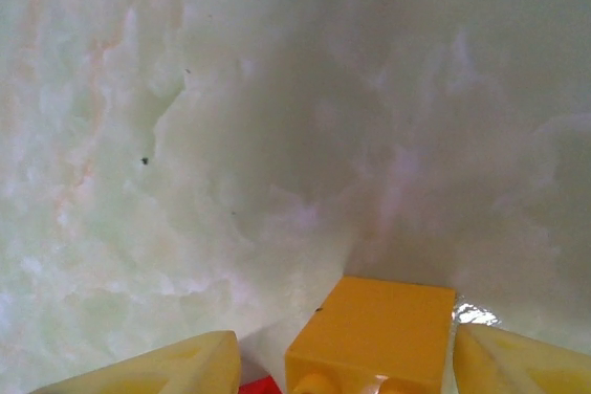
fingertip distance (the orange-yellow brick at (367, 359)) = 0.01m
